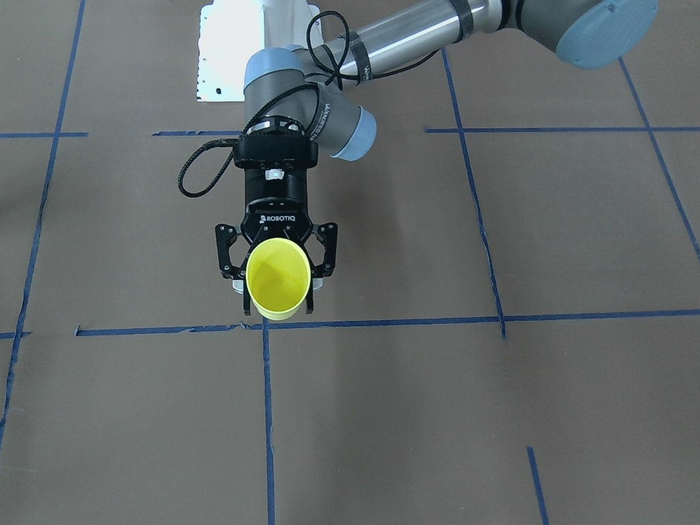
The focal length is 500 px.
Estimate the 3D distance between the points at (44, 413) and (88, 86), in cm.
64.3
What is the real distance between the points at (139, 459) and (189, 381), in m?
0.131
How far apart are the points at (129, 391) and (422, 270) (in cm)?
52.7
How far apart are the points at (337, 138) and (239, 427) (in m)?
0.452
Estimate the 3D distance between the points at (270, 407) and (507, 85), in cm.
83.0
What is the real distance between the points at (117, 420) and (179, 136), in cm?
53.5
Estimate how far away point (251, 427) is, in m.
0.768
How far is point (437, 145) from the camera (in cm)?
100.8
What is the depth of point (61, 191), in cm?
92.2
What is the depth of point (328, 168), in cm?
96.9
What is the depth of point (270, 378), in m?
0.801
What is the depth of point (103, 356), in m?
0.806
